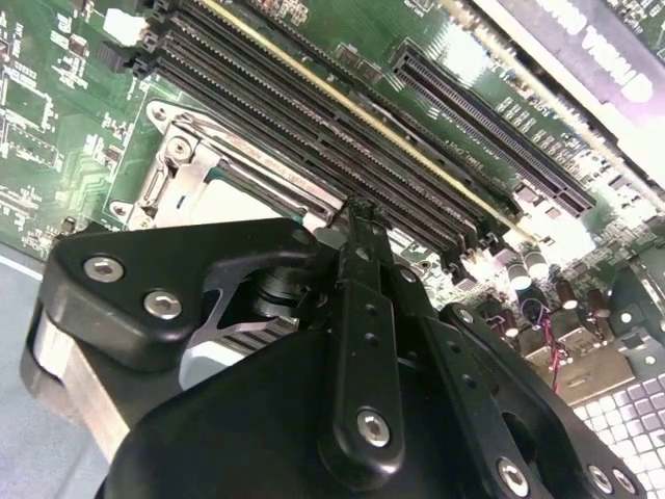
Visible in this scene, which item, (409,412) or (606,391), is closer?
(409,412)

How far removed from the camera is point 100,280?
0.07m

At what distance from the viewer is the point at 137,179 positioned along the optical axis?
0.17 metres

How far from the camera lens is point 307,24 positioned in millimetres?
128

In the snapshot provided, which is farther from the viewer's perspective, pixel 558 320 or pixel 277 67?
pixel 558 320

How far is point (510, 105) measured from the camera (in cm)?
13.7

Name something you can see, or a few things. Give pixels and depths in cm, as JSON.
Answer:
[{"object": "socket", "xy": [176, 171], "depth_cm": 16.4}]

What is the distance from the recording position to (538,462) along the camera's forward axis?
0.09 m

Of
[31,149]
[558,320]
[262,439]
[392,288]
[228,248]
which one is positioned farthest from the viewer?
[558,320]

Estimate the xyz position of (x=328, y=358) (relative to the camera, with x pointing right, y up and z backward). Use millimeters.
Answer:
(0, -21, -79)

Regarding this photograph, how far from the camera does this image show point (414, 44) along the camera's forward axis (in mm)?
128

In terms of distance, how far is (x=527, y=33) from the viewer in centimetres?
6.2

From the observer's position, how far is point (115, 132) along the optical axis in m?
0.16

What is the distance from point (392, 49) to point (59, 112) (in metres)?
0.13

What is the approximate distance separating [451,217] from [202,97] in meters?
0.10

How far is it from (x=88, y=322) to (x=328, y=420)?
4.2cm

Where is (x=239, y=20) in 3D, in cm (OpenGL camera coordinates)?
(-2.8, 7.0, -12.6)
